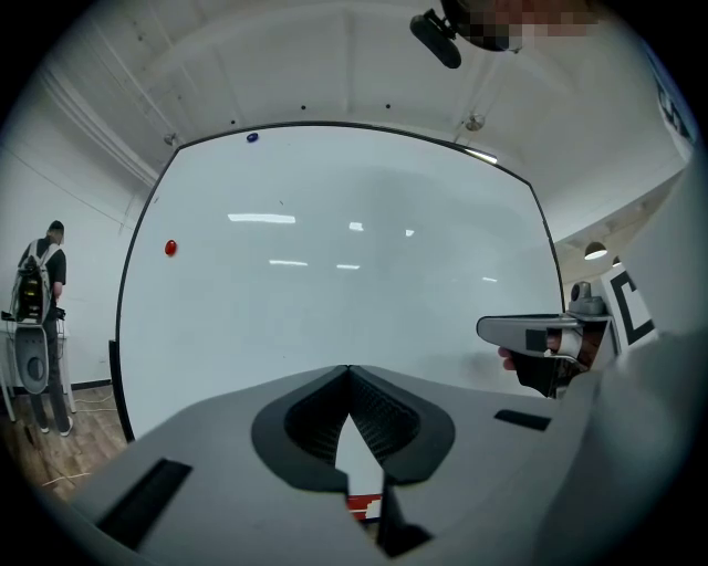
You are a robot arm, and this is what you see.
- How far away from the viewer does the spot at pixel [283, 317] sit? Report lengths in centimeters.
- 22.3 centimeters.
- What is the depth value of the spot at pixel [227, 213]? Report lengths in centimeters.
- 24.3 centimeters.
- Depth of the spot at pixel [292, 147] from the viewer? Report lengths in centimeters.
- 28.4 centimeters.
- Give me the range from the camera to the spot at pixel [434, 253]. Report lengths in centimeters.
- 26.6 centimeters.
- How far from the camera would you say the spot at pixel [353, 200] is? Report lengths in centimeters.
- 26.9 centimeters.
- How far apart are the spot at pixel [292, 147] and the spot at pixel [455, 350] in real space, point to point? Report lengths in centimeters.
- 49.8 centimeters.
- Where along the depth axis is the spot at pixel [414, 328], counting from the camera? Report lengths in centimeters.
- 23.7 centimeters.
